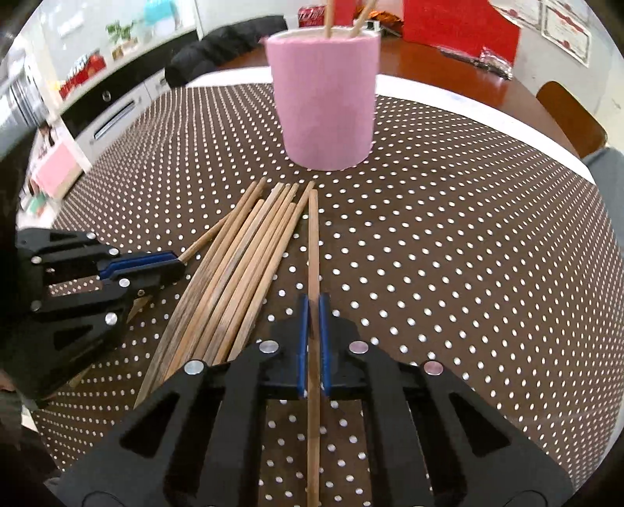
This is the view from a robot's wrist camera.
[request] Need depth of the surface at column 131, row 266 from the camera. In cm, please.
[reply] 12.0 cm
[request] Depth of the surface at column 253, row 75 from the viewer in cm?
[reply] 34.7 cm
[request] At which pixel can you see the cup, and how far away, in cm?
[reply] column 327, row 101, 14.5 cm
